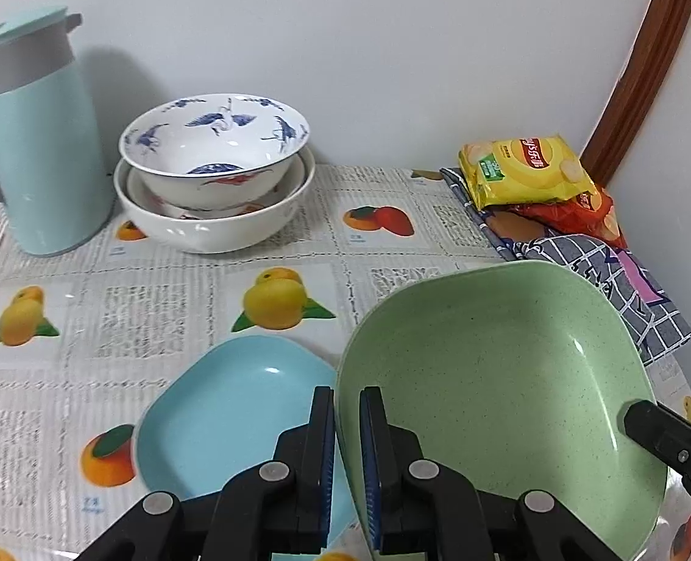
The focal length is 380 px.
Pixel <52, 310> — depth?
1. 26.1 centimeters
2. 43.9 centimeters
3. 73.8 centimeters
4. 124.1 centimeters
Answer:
1.
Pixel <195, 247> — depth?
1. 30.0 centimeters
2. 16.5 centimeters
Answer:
1.
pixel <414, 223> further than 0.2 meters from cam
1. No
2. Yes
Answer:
2.
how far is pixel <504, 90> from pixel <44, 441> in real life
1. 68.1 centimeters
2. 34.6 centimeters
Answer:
1.
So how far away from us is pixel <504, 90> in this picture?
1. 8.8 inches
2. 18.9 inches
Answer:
2.
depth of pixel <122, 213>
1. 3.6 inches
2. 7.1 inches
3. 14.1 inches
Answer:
3.
